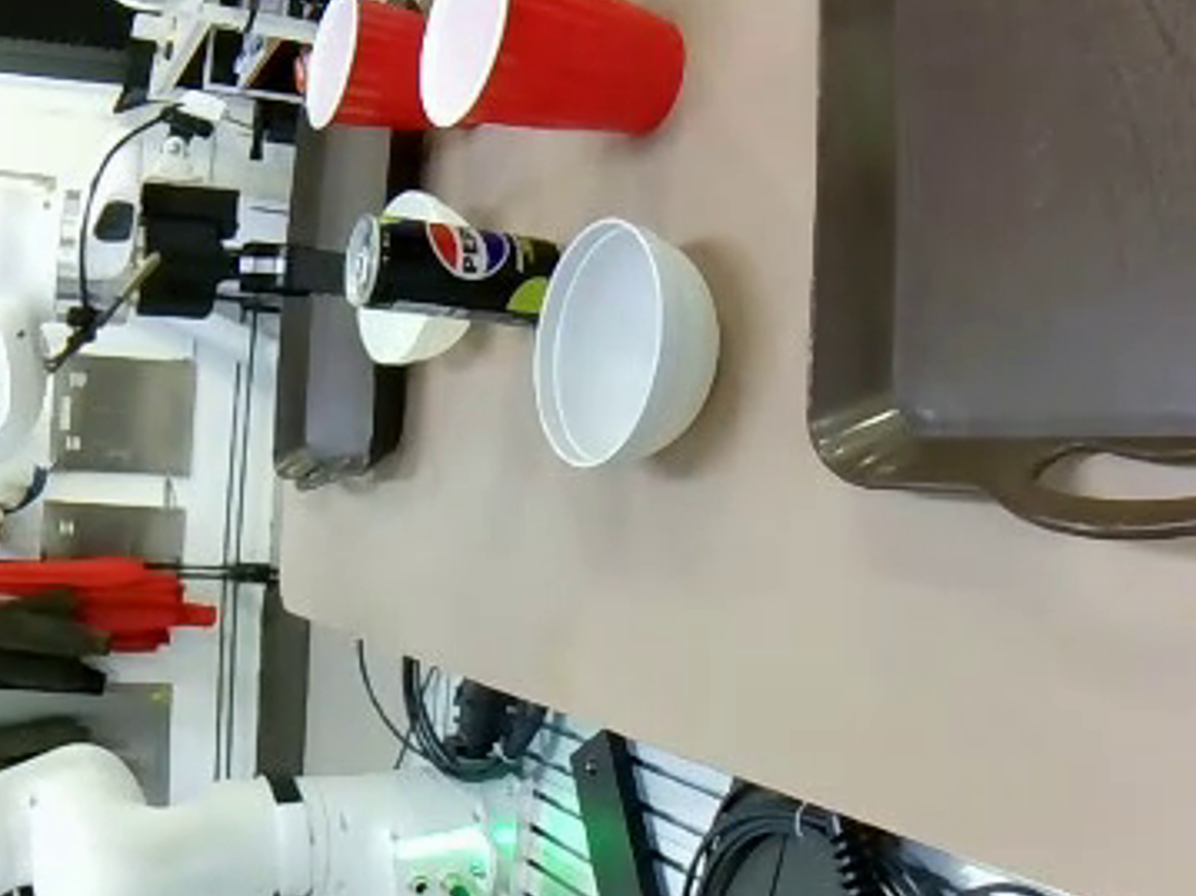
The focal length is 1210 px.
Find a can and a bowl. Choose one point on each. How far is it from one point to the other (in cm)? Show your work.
Can: pixel (414, 264), depth ≈ 60.9 cm
Bowl: pixel (594, 348), depth ≈ 58.1 cm
Gap in the image plane ≈ 10.6 cm
Depth gap = 60.9 - 58.1 = 2.8 cm
Total distance = sqrt(gap in the image plane^2 + depth gap^2) = sqrt(10.6^2 + 2.8^2) = 11.0 cm
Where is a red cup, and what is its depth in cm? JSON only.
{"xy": [541, 48], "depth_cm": 51.1}
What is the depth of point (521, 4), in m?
0.498
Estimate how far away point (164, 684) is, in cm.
418.4
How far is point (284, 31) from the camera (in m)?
2.701
